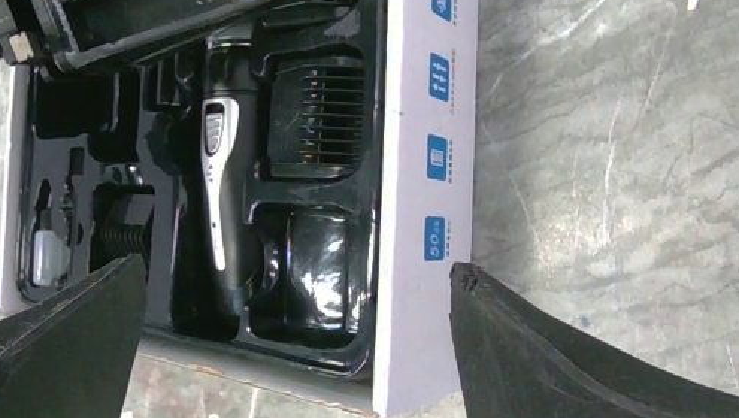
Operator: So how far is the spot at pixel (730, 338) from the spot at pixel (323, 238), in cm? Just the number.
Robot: 13.8
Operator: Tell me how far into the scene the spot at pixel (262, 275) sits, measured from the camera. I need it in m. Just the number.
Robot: 0.270
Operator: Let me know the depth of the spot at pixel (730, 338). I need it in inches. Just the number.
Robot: 8.3
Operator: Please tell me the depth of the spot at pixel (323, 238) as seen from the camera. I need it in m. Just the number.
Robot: 0.246
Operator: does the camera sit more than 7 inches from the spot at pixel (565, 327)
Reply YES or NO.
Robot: NO
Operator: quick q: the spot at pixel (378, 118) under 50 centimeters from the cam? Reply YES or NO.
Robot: YES
